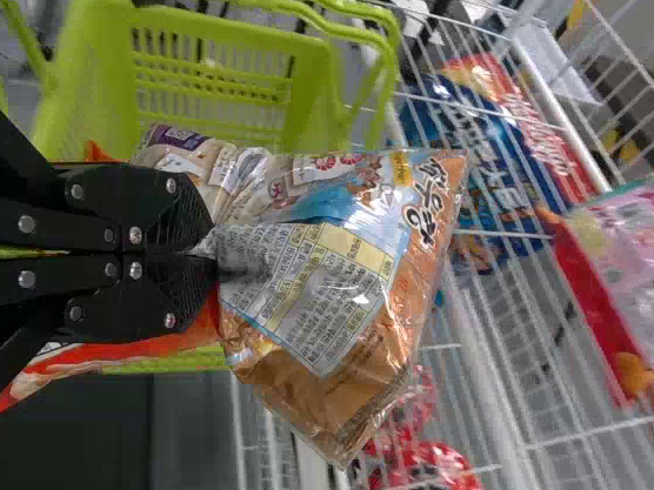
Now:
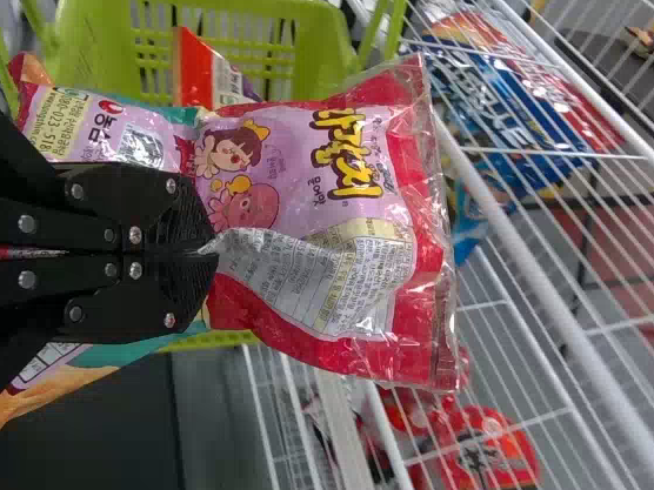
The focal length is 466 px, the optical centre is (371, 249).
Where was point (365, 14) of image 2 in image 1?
[371, 63]
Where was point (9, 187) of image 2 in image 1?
on the gripper
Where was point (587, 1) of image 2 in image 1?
[623, 24]
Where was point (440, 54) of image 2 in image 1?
[448, 99]
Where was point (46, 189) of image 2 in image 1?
on the gripper
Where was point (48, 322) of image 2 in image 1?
on the gripper
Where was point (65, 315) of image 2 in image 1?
on the gripper
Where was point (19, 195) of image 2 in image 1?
on the gripper
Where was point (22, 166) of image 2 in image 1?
on the gripper
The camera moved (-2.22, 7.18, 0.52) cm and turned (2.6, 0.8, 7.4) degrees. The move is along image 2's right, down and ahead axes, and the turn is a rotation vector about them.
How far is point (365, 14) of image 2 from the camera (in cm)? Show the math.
Match in image 1: (371, 63)
Lens distortion: small
With the camera's turn undone = (371, 63) rotated by (-2.6, -0.8, -7.4) degrees = (342, 89)
Shift in y = 89 − 14 = 75 px
Pixels from centre = 89 − 249 = -160 px
Depth = (focal length × move down − pixels from centre × move ahead) / shift = (466 × 7.18 − (-160) × 0.52) / 75 = (3345.88 − (-83.2)) / 75 = 3429.08 / 75 = 45.7 cm
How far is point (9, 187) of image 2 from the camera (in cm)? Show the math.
Match in image 1: it moves with the camera, so can't triangulate
Estimated depth ≈ 10.2 cm
